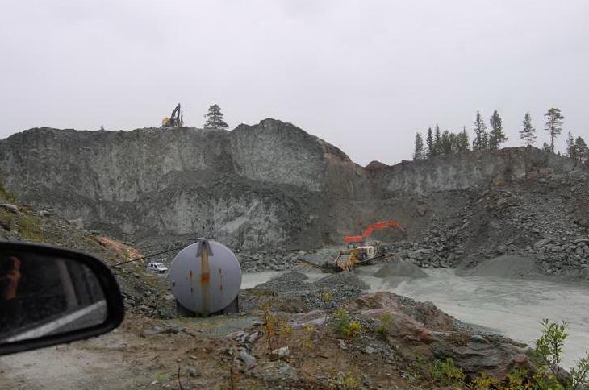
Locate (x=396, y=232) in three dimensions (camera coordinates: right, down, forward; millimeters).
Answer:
(7458, 2744, 35874)

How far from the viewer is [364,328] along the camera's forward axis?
7494mm

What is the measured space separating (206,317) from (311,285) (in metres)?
8.75

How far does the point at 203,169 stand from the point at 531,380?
34.9 m

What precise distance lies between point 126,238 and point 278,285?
2110 cm

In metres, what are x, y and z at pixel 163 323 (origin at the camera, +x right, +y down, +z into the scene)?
(-2.45, 2.41, 9.20)

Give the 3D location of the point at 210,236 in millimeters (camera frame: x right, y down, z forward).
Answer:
(-6147, 3062, 36223)

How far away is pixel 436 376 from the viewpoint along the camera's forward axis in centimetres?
646

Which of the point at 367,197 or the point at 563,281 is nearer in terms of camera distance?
the point at 563,281

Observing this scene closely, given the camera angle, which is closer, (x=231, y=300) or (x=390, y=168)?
(x=231, y=300)

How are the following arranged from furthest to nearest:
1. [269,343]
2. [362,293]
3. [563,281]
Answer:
[563,281] → [362,293] → [269,343]

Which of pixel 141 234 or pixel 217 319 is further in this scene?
pixel 141 234

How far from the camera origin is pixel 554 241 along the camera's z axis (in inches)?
1014

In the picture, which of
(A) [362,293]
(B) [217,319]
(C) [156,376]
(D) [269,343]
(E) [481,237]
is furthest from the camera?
(E) [481,237]

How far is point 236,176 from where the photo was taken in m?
39.2

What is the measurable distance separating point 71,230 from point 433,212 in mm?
28026

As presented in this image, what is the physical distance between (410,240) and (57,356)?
2954 cm

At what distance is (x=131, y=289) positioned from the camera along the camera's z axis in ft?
39.4

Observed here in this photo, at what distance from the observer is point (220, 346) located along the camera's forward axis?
7.11 m

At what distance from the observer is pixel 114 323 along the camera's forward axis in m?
2.33

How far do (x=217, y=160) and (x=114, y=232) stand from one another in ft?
31.8

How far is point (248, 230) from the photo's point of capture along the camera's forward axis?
3543 centimetres

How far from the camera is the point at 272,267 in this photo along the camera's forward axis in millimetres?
29045
